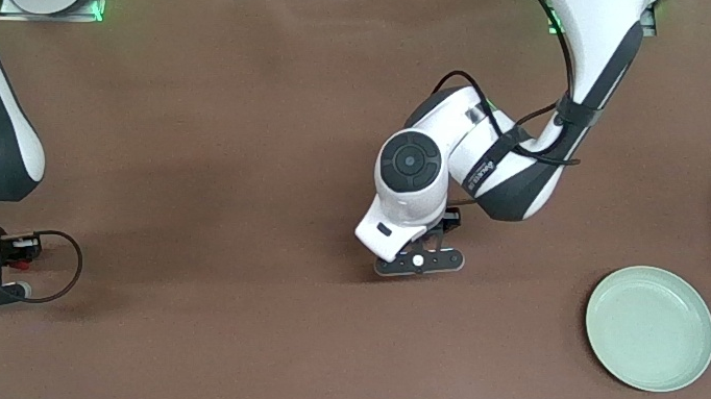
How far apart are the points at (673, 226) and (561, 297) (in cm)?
23.6
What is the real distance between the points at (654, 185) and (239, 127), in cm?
71.5
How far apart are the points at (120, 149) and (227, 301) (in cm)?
33.6
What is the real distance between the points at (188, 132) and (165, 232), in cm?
18.9
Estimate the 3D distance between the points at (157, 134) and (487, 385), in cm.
69.0
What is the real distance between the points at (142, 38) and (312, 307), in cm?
59.7
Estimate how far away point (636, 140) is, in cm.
117.6
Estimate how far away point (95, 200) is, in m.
1.143
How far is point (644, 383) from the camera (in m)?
1.032
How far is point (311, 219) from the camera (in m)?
1.133
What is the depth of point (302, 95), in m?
1.206
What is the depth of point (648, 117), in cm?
119.0
